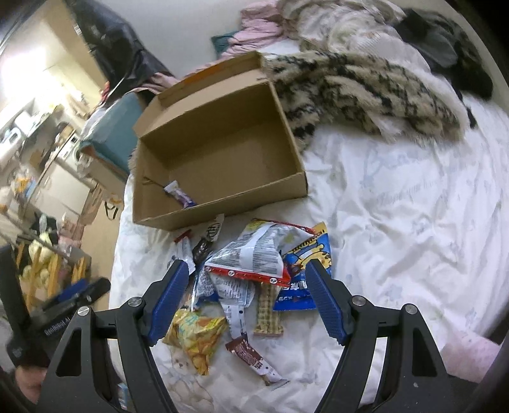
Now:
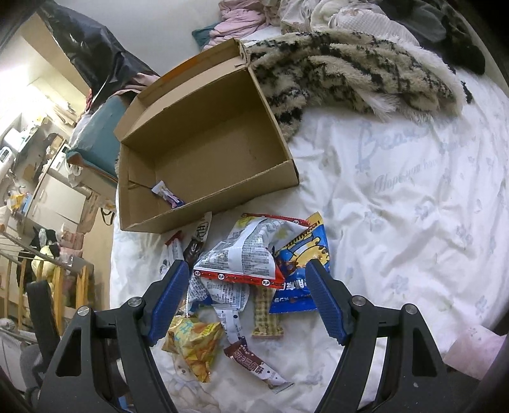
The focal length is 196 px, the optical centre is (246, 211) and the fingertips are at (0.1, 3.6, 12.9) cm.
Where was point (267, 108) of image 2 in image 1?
[285, 122]
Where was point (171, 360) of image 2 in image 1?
[169, 353]
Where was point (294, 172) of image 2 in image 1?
[304, 184]
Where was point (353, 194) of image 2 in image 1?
[356, 208]
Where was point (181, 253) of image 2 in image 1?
[190, 251]
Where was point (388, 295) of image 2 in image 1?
[383, 302]
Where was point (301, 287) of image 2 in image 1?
[305, 287]
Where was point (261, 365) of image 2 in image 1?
[260, 360]
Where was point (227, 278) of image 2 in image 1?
[237, 274]
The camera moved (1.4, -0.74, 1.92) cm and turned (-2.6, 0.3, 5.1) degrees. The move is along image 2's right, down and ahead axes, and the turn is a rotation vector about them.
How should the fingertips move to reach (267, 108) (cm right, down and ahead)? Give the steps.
In image 1: (285, 122)
Lens distortion: too large to triangulate
Depth by eye ≈ 21.7 cm
Right of the camera ≈ 2.6 cm
Down from the camera ≈ -12.7 cm
From the fingertips = (right, down, depth) - fingertips = (2.6, -12.7, 21.7) - (0.1, 3.6, 12.9) = (2.5, -16.3, 8.8) cm
Between the fingers? no
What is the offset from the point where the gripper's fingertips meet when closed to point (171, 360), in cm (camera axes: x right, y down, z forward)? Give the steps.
In image 1: (169, 353)
Lens distortion: too large to triangulate
Depth by eye ≈ 22.4 cm
Right of the camera ≈ -11.7 cm
Down from the camera ≈ 23.3 cm
From the fingertips = (right, down, depth) - fingertips = (-11.7, 23.3, 22.4) - (0.1, 3.6, 12.9) = (-11.8, 19.7, 9.5) cm
Between the fingers? no
